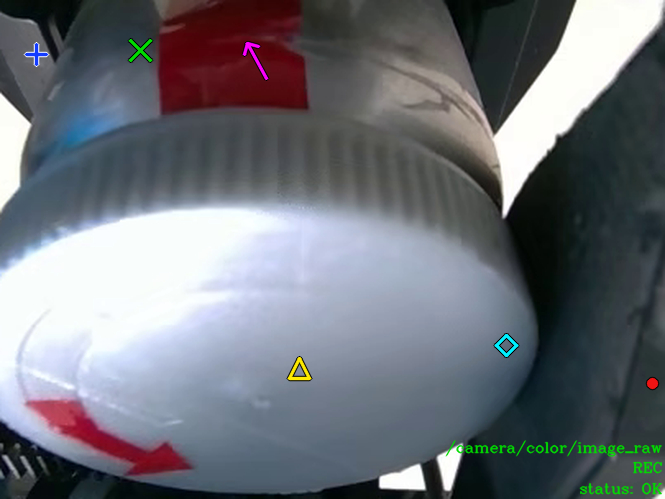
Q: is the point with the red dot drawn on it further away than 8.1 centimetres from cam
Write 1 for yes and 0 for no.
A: 0
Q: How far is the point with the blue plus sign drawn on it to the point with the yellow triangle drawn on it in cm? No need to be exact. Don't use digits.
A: Six centimetres
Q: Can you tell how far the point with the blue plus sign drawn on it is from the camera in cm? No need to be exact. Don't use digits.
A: Nine centimetres
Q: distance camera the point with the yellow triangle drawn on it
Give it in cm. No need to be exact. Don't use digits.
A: Seven centimetres
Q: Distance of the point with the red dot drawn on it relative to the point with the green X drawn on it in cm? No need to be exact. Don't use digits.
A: Six centimetres
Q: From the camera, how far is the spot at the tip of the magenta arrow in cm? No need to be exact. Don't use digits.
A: Six centimetres
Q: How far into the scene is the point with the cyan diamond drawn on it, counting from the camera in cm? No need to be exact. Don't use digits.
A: Seven centimetres
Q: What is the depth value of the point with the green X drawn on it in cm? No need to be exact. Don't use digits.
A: Seven centimetres
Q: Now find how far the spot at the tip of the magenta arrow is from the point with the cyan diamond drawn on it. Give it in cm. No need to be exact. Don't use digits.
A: Four centimetres
